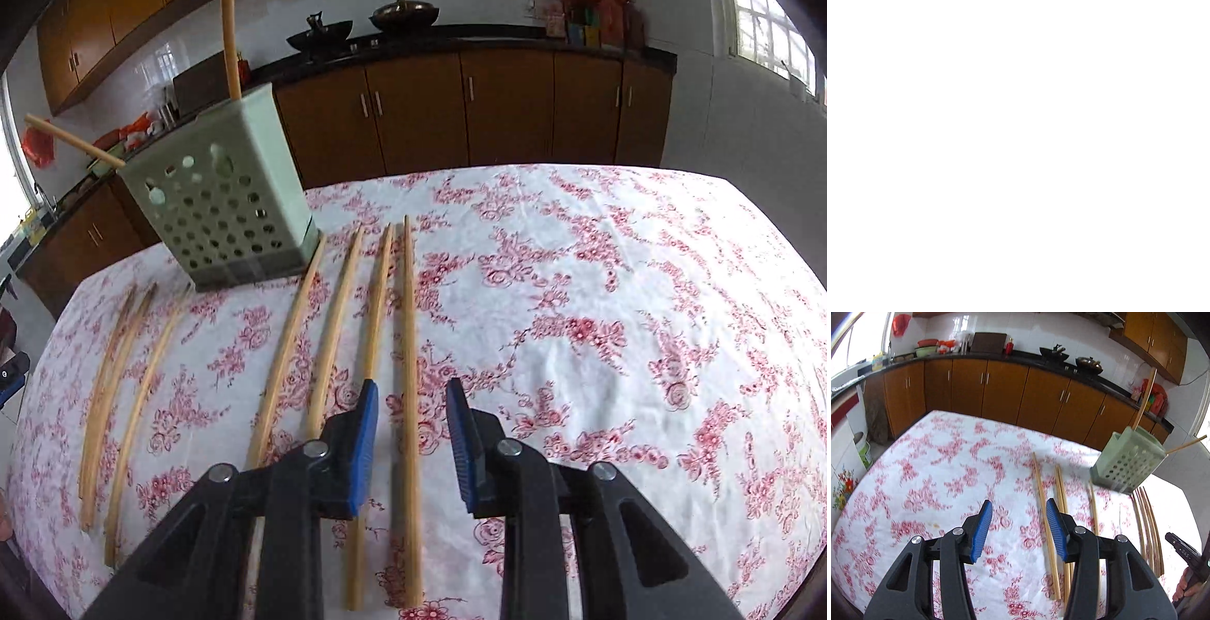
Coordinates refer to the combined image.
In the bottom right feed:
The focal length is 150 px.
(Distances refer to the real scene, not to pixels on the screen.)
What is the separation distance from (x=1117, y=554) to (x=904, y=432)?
5.737 ft

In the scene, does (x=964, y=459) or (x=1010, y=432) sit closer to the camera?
(x=964, y=459)

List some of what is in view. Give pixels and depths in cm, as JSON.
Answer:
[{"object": "flowered tablecloth", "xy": [937, 466], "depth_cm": 22.7}, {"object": "pale green perforated utensil holder", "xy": [1126, 461], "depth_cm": 22.5}]

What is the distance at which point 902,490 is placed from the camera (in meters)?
0.173

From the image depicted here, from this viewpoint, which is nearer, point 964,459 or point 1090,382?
point 964,459

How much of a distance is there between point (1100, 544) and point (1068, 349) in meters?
1.941

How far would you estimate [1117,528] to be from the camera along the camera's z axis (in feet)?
0.685

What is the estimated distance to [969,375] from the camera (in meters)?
1.142

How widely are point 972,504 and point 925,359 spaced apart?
1.710 meters

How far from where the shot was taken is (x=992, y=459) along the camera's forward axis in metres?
0.271

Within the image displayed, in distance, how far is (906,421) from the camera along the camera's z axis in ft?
3.720

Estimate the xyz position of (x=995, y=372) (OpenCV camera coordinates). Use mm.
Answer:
(-223, -846, 1110)

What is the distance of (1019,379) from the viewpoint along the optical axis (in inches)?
44.99

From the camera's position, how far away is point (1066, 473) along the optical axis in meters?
0.288

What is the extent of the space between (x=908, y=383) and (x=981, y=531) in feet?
5.324

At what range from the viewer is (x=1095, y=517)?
0.218m

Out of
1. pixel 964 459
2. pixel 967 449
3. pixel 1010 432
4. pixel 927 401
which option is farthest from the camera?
pixel 927 401

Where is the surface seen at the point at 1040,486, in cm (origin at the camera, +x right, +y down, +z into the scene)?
(3.6, 3.5, 24.6)
